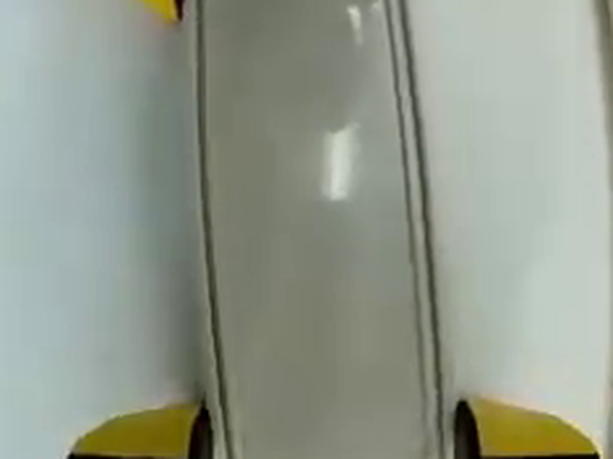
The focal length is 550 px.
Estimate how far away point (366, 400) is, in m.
0.116
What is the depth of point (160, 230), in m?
0.127
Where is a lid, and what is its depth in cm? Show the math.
Position in the image: (303, 207)
Edge pixels: (203, 229), (429, 210)
Apparent size = sqrt((429 - 203)^2 + (229 - 210)^2) = 227 px
Real size: about 5.0 cm
Depth = focal length * real size / apparent size = 550 * 5.0 / 227 = 12.1 cm
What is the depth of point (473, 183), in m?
0.128
